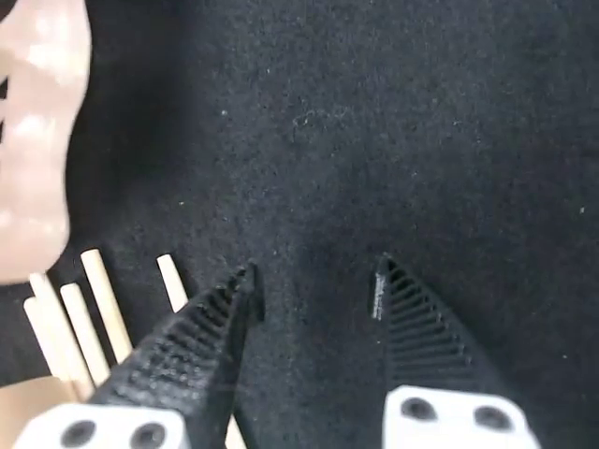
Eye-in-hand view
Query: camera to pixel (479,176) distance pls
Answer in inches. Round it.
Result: 5
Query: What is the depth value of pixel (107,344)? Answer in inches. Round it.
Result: 6
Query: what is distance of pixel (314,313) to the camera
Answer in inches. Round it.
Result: 6
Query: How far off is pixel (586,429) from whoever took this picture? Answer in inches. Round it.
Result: 5
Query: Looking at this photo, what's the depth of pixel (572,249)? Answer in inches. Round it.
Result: 5
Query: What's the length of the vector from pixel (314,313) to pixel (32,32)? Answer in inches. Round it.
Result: 6
